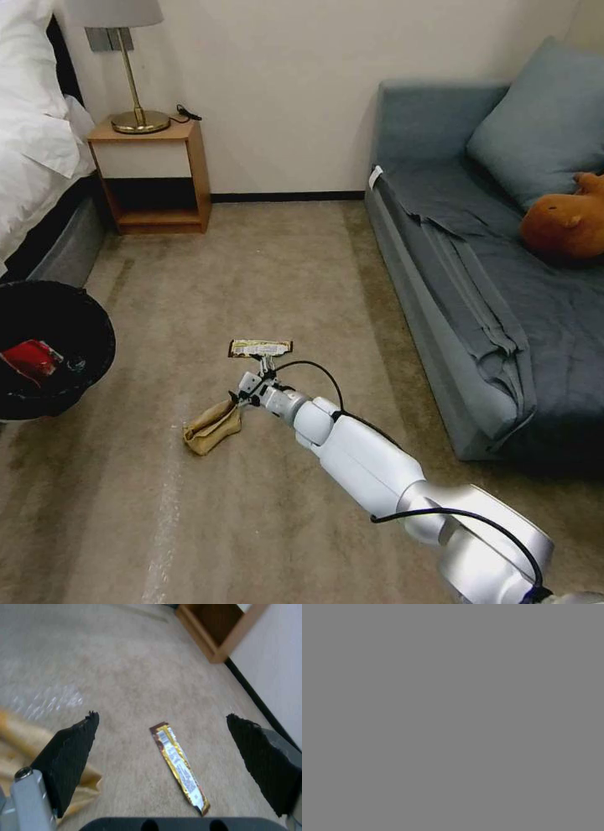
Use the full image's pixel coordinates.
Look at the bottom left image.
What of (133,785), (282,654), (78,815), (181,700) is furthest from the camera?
(282,654)

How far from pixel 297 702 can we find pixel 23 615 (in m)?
1.440

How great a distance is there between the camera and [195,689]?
2.355 feet

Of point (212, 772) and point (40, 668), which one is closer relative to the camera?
point (40, 668)

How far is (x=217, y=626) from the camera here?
1185 millimetres

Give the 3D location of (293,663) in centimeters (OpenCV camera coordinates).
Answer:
(93.3, -26.2, 99.7)

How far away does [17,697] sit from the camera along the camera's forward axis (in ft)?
0.897

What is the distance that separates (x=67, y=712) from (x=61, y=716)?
1.4cm

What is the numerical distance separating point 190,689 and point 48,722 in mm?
558

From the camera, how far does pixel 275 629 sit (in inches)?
40.64

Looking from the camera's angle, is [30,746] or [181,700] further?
[181,700]

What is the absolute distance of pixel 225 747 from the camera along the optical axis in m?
0.600

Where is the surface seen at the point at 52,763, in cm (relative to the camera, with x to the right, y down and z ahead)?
(-4.6, 1.6, 7.1)

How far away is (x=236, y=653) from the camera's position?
1198mm

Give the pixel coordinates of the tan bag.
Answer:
(19,745)

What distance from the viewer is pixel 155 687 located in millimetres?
540

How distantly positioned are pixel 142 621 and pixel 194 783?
0.656m

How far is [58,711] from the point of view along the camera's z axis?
0.993 feet

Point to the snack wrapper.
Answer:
(179,763)
